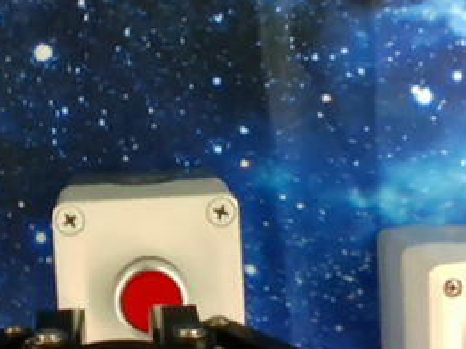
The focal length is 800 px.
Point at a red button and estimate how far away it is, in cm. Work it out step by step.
Position in the image: (150, 291)
Opposite edges: (125, 316), (171, 277)
Size in pixels = sqrt((171 - 125)^2 + (316 - 277)^2) = 60 px
Actual size: about 2.3 cm
Depth = focal length * actual size / size in pixels = 800 * 2.3 / 60 = 30.7 cm
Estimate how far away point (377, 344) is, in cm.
40.8
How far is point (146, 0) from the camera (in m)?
0.394
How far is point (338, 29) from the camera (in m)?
0.395
